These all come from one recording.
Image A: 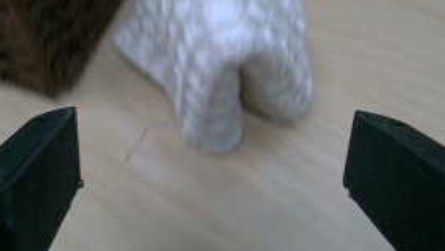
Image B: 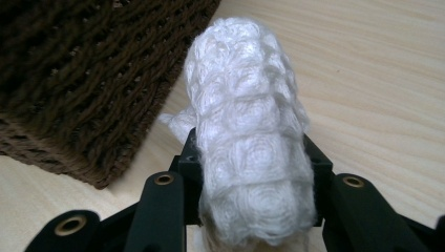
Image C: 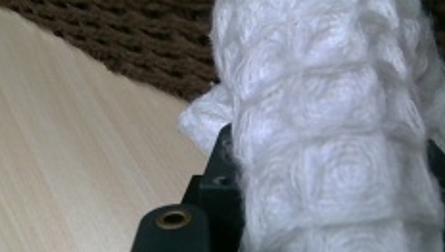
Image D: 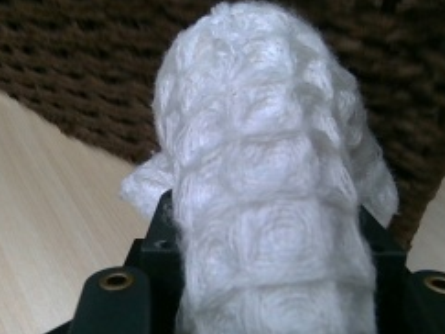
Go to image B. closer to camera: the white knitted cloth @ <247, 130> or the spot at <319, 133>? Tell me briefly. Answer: The white knitted cloth @ <247, 130> is in front.
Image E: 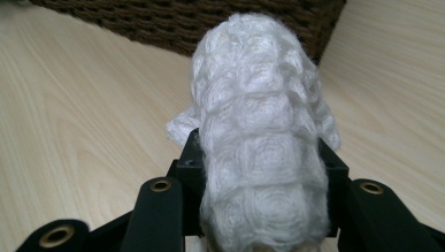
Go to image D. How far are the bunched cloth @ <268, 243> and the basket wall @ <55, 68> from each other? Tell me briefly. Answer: Best guess: 6.2 inches.
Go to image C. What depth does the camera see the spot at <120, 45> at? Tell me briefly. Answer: Somewhere near 8.5 inches.
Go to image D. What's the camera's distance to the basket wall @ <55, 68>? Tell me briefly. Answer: About 7.2 inches from the camera.
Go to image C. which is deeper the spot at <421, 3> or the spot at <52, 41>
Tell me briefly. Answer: It's the spot at <52, 41>.
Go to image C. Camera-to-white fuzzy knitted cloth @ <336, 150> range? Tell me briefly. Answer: Somewhere near 2.4 inches.
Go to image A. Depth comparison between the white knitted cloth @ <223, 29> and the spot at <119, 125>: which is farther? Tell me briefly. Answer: The spot at <119, 125>, by depth.
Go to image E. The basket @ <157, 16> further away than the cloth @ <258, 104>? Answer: yes
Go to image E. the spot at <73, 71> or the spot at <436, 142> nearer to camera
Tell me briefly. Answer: The spot at <436, 142>, I think.
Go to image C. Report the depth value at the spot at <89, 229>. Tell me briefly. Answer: 7.7 inches.
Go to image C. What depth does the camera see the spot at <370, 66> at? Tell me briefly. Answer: Close to 2.5 inches.
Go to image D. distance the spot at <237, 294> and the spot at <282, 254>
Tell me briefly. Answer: About 0.4 inches, straight-line.
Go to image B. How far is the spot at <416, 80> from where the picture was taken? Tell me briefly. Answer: 6.3 inches from the camera.
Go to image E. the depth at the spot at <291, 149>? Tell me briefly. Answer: It's about 2.5 inches away.
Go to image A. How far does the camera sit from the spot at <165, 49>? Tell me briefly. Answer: It's about 6.0 inches away.
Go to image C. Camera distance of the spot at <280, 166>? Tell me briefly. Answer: Roughly 2.5 inches from the viewpoint.
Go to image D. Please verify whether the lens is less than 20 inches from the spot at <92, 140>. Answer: yes
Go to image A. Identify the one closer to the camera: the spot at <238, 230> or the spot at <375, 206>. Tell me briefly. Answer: The spot at <375, 206>, it seems.
